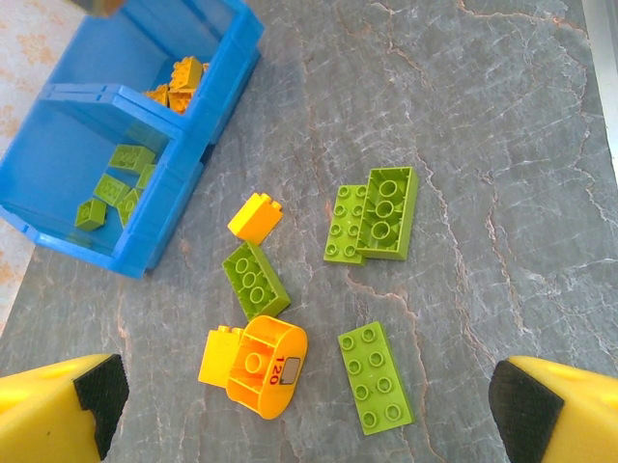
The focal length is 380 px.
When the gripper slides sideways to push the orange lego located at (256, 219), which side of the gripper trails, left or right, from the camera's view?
right

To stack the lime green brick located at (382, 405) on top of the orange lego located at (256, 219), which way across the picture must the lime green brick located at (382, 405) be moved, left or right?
left

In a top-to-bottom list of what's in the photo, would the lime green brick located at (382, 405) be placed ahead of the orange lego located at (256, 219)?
no

